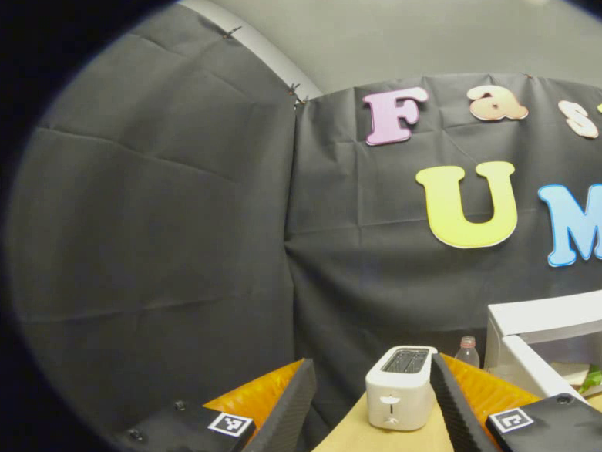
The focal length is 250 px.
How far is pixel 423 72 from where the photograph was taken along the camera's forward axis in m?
1.884

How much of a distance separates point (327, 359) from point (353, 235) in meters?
0.535

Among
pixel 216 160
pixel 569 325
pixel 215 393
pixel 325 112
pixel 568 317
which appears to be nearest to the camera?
pixel 569 325

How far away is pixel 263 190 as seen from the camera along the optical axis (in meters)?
0.894

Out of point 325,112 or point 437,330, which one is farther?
point 325,112

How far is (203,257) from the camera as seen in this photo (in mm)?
647

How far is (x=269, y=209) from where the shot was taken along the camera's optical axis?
35.47 inches

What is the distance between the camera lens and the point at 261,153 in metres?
0.918

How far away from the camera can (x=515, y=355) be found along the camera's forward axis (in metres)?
0.209

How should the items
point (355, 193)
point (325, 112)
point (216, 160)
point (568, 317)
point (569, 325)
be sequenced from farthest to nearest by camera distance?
point (325, 112) > point (355, 193) > point (216, 160) > point (568, 317) > point (569, 325)

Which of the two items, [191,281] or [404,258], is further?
[404,258]

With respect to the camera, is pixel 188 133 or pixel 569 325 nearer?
pixel 569 325

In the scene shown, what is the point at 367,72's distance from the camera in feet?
6.976

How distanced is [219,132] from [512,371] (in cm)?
101.8

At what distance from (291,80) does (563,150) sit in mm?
2351

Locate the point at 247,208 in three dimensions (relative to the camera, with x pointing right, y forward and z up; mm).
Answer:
(-181, 818, 67)

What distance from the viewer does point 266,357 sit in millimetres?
695

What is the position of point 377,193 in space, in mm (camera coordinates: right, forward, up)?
(263, 833, 135)

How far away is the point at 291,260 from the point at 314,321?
26.8cm

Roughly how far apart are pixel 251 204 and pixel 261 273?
0.853 ft

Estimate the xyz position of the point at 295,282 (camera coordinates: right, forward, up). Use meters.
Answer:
(-0.026, 0.900, -0.236)

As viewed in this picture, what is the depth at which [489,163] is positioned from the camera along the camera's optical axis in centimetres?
64.0

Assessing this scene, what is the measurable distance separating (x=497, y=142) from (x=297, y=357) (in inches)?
47.65
